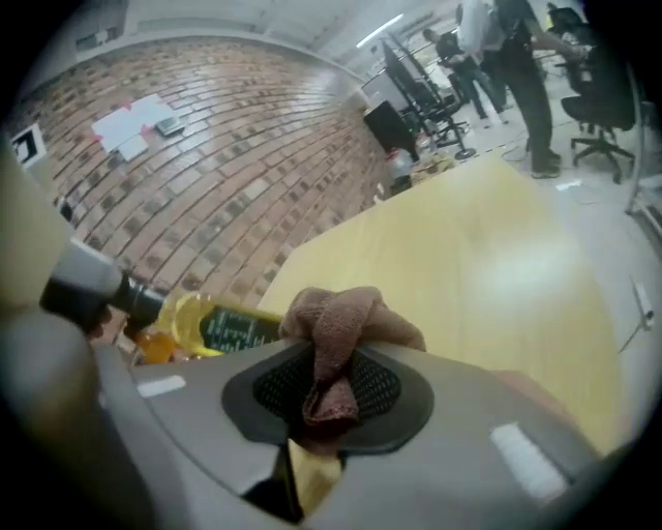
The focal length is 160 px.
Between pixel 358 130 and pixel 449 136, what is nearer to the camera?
pixel 358 130

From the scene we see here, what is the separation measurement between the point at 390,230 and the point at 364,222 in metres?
0.09

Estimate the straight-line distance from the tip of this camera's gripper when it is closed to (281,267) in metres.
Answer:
0.47

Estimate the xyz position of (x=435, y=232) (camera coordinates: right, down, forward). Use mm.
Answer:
(125, -32, 165)

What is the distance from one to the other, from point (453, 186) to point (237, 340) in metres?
0.32

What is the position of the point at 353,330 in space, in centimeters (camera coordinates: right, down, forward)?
(1.2, 3.8, 7.8)

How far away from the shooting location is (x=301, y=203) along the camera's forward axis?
2.194 feet

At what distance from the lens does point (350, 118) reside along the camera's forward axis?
1356mm

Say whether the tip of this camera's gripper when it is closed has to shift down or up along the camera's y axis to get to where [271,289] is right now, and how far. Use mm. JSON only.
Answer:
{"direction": "down", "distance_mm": 39}

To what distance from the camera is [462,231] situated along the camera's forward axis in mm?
137

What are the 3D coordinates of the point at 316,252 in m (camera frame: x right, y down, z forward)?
(-0.039, -0.019, 0.400)

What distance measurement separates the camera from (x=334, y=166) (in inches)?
36.02

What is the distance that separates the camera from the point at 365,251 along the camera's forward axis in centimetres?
24.6

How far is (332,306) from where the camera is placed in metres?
0.09

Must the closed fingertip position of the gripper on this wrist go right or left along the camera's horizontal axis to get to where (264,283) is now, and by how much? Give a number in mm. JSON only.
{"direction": "left", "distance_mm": 213}

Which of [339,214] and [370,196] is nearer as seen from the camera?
[339,214]

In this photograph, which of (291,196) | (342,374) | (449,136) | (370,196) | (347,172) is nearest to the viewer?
(342,374)

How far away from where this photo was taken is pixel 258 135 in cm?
56.6

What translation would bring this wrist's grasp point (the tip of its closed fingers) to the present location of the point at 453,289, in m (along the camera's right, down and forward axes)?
(0.112, -0.027, 0.007)

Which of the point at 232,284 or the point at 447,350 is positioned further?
the point at 232,284

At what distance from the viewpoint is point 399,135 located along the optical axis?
5.276 feet

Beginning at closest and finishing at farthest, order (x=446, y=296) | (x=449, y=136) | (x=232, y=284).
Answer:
(x=446, y=296)
(x=232, y=284)
(x=449, y=136)

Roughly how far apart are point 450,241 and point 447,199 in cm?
8.3

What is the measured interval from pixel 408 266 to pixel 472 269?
0.222 ft

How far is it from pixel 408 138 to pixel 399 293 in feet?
7.60

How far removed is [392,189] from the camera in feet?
4.75

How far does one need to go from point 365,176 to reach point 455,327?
134.1 centimetres
